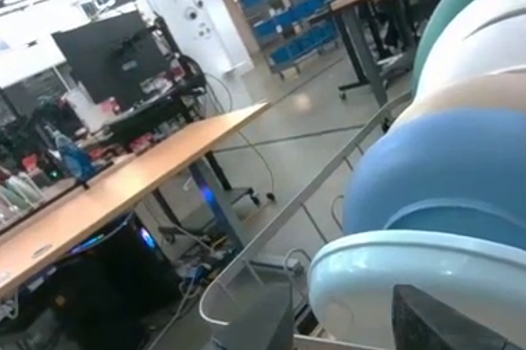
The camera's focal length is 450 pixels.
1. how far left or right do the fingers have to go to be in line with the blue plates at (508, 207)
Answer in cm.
Right by 8.9 centimetres
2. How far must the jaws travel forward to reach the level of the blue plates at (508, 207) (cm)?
About 11.2 centimetres
